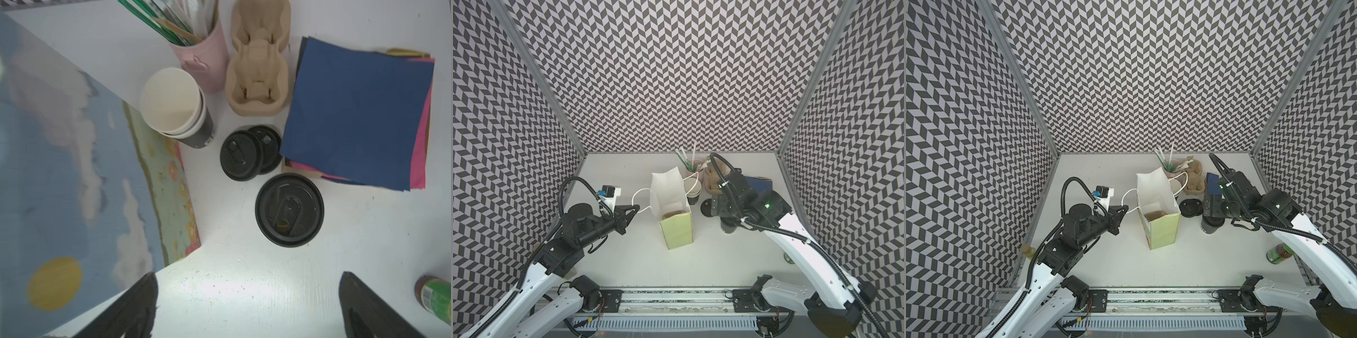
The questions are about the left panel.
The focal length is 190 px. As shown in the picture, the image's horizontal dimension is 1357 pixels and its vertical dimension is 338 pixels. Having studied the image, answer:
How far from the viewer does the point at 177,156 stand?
0.378 meters

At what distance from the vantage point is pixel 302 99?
306mm

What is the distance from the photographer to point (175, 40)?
303 millimetres

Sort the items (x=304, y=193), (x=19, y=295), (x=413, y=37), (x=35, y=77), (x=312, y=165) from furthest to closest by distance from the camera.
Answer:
(x=413, y=37)
(x=312, y=165)
(x=304, y=193)
(x=35, y=77)
(x=19, y=295)

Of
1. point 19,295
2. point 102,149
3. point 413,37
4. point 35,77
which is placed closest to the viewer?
point 19,295

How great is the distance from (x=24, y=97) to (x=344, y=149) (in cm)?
35.8

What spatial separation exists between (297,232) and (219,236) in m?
0.173

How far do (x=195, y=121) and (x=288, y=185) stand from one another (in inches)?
6.03

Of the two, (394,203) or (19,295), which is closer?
(19,295)

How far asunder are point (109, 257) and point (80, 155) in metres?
0.085

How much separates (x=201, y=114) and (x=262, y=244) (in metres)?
0.235

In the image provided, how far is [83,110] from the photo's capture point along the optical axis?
18.9 cm

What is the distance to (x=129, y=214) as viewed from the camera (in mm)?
206

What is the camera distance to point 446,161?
0.970ft

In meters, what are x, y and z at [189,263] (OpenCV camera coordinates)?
(-0.066, 0.171, 0.361)

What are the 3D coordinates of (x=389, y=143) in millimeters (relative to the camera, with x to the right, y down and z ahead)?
(252, -37, 273)

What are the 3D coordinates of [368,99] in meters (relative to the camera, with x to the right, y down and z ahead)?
(0.229, -0.105, 0.289)

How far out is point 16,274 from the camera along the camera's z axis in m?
0.115

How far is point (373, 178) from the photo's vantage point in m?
0.271

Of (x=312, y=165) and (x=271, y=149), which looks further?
(x=271, y=149)

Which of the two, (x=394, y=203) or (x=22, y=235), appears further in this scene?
(x=394, y=203)

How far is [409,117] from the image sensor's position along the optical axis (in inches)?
10.54

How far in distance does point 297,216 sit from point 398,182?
0.561 feet
